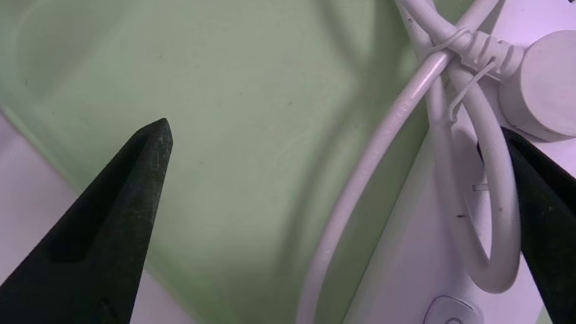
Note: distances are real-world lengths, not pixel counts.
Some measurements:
Distance between pixel (262, 294) and pixel (88, 266) please
97 mm

Please report the distance between the lens and pixel (273, 12).
170 mm

What's the depth to pixel (549, 10)?
131 mm

What is the distance between the camera and pixel (450, 5)?
165 mm

What's the camera depth reading for pixel (262, 294)?
161 mm

what's the real distance pixel (549, 10) to pixel (228, 94)
118 mm

How far does pixel (88, 266) lie from the point of view of this shot?
74 mm

how far away is pixel (450, 5) from pixel (273, 12)
72 mm

